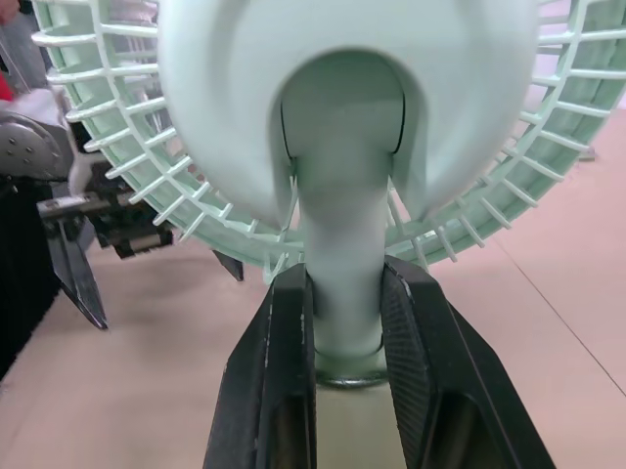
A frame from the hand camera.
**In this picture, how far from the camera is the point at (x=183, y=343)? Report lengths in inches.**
10 in.

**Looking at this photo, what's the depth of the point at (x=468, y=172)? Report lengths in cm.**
6 cm.

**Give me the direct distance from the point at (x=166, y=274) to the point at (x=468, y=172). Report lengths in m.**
0.31 m.

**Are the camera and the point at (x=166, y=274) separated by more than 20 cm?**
Yep.

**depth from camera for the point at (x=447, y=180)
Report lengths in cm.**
6 cm.

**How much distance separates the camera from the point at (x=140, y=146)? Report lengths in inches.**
4 in.

